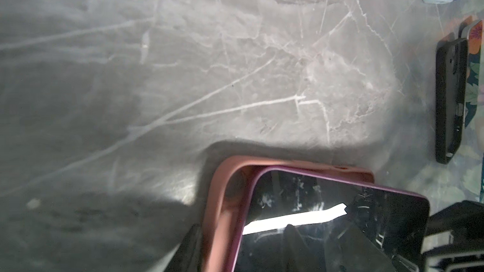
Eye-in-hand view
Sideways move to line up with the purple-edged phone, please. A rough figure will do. 3 inches right
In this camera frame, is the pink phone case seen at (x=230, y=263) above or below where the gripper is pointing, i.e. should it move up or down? down
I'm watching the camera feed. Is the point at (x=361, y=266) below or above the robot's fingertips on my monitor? below
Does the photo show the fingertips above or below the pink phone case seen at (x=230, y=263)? above
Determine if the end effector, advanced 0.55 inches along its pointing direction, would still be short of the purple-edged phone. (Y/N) Y
